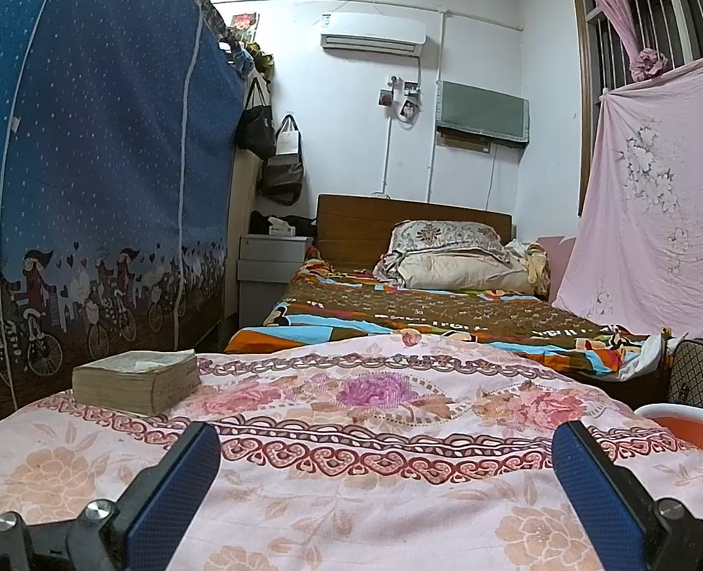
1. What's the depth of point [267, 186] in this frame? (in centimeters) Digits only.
259.5
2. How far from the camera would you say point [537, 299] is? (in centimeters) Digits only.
199.5
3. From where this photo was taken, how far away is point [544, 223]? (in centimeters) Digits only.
230.1
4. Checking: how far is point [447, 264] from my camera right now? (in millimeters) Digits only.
2170
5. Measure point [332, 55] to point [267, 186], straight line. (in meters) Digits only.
1.148
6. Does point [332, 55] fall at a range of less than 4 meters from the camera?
yes
